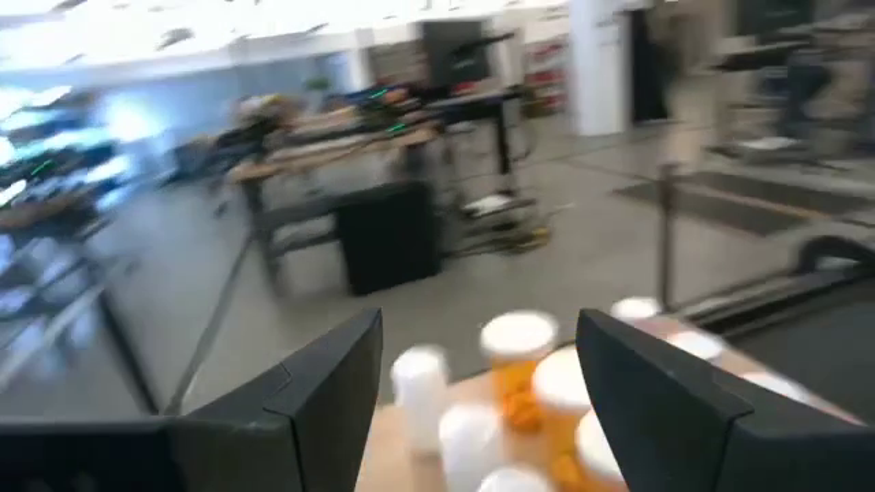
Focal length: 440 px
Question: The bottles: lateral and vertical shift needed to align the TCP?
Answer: Right 3.5 cm, then down 9.1 cm.

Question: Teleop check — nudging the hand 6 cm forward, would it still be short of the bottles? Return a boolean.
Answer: True

